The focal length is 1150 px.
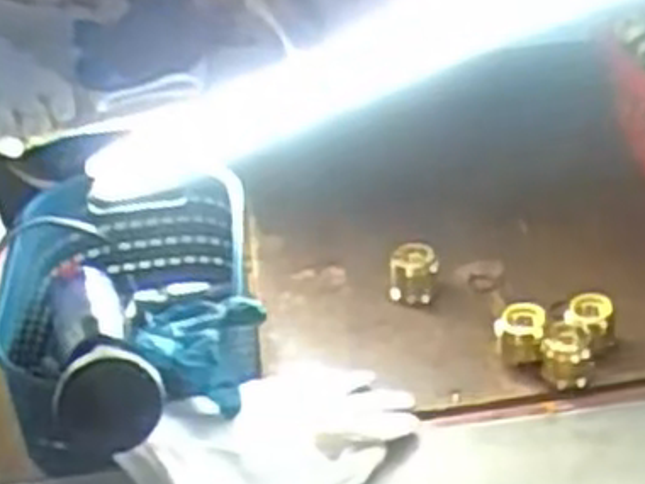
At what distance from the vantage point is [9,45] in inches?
36.81

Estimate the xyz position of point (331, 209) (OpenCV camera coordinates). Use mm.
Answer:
(10, -31, 1110)

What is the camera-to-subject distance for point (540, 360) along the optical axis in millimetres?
681

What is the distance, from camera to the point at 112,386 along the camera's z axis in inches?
21.56

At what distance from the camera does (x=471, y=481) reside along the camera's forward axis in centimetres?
61.9

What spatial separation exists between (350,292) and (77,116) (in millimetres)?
241

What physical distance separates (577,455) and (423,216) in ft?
1.52

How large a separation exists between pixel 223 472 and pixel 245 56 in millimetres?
388

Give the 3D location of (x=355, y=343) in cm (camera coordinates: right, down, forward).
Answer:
(2.2, 6.6, 75.5)

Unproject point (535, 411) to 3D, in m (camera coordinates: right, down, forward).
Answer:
(0.124, 0.100, 0.667)

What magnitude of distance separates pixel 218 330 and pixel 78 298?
0.11 meters

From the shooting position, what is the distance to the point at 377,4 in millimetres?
898

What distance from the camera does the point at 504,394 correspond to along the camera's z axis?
680mm

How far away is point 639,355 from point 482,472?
0.474 ft

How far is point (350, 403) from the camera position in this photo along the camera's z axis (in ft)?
2.12

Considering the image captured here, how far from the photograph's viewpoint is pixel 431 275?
2.523 feet

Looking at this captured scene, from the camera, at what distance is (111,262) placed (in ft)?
2.71

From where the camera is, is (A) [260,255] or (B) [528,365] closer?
(B) [528,365]

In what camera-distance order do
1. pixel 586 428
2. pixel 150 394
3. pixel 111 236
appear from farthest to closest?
pixel 111 236, pixel 586 428, pixel 150 394

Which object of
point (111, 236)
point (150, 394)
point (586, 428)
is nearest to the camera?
point (150, 394)

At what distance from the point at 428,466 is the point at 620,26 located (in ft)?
1.18

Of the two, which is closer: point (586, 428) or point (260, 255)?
point (586, 428)
